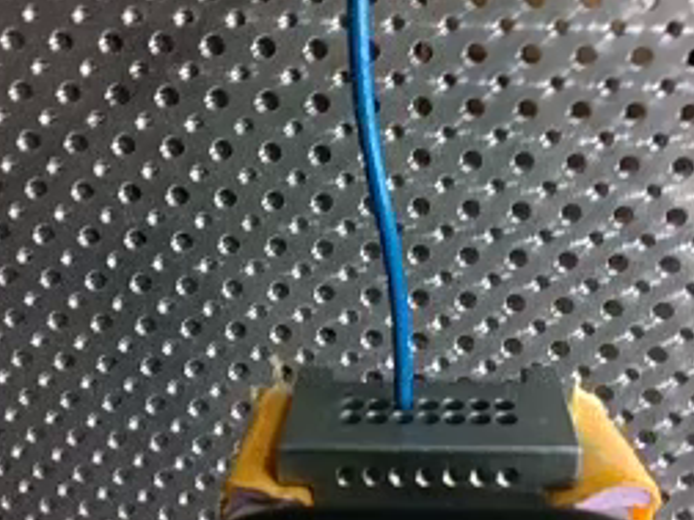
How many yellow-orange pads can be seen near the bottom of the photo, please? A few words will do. Two pads
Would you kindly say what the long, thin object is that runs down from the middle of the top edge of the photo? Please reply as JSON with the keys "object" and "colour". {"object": "wire", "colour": "blue"}
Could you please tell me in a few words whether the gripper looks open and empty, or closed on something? Closed on something
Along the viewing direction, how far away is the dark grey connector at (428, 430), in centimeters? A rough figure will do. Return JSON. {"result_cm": 11}
